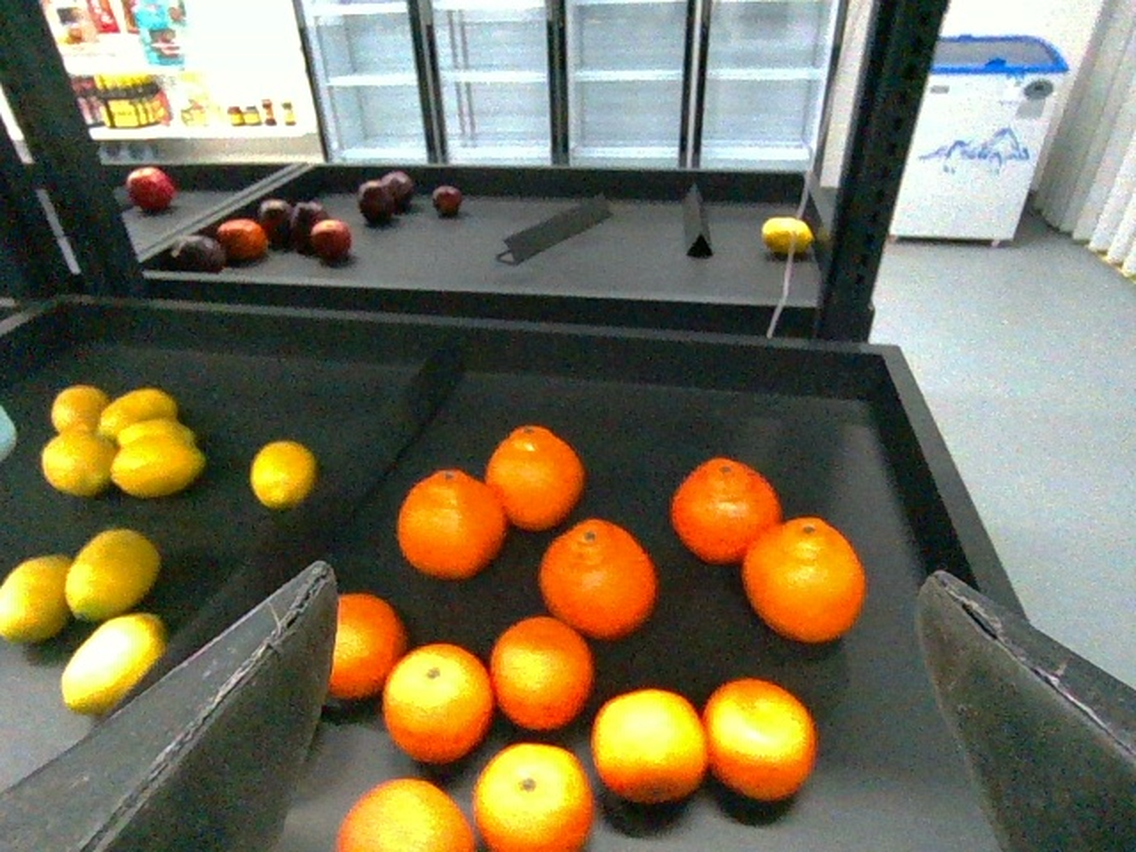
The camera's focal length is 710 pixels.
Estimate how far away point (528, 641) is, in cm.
50.9
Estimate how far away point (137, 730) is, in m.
0.068
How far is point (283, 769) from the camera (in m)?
0.085
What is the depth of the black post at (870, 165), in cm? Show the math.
Real size ≈ 6.4 cm
Endpoints: (847, 160), (901, 173)
Size in pixels = √((901 - 847)² + (173 - 160)²) = 56 px
Distance from the camera = focal length × real size / size in pixels = 710 × 6.4 / 56 = 81.1 cm
